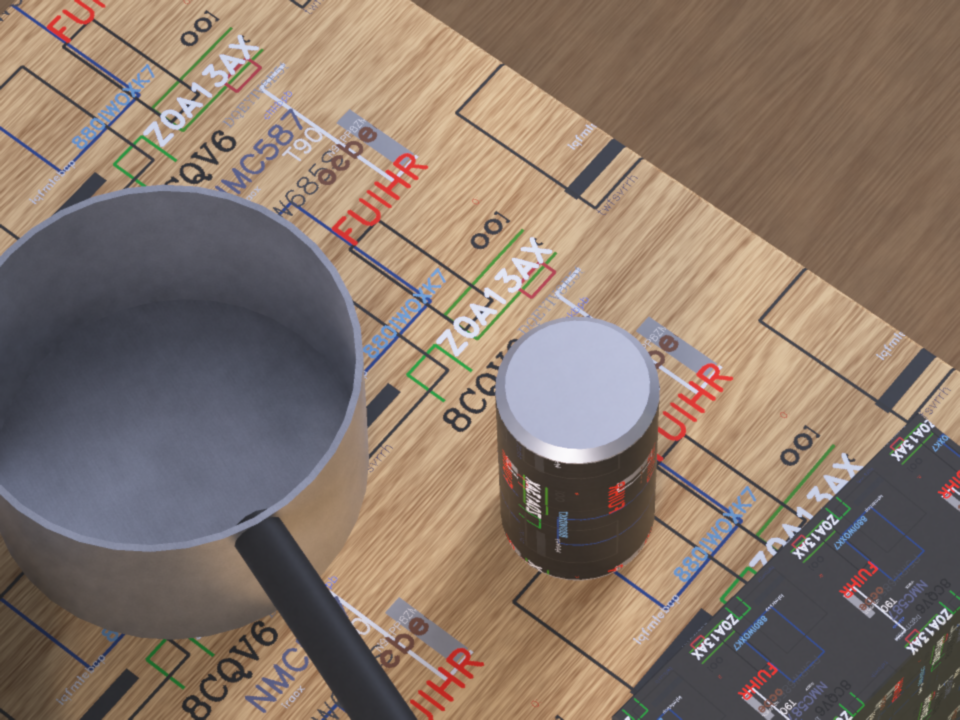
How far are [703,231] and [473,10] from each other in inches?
45.70

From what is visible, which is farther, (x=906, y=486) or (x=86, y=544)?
(x=86, y=544)

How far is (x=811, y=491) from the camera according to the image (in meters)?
1.591

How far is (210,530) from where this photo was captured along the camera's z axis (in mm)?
1584

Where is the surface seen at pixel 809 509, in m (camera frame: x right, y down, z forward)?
(0.141, 0.064, 1.587)

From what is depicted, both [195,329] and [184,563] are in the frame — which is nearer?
[184,563]

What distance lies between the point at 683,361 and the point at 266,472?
0.189m

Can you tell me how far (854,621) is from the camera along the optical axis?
1.321m

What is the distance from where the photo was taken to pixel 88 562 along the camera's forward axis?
1501 millimetres

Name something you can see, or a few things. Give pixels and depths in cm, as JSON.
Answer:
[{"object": "pot", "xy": [186, 424], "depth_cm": 160.8}]

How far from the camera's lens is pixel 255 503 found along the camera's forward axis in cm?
159.0

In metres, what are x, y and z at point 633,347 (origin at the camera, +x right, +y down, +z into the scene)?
(0.062, -0.005, 1.487)

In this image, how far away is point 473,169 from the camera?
5.475 ft

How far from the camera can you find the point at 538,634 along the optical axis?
5.127 ft

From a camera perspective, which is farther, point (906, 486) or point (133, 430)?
point (133, 430)

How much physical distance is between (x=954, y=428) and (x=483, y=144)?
0.824 feet

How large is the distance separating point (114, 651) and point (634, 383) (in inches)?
10.18

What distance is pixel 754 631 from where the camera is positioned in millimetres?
1320
